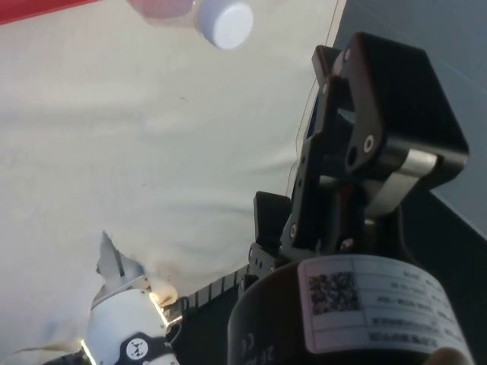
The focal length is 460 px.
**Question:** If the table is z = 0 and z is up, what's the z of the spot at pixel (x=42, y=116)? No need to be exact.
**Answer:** 0 centimetres

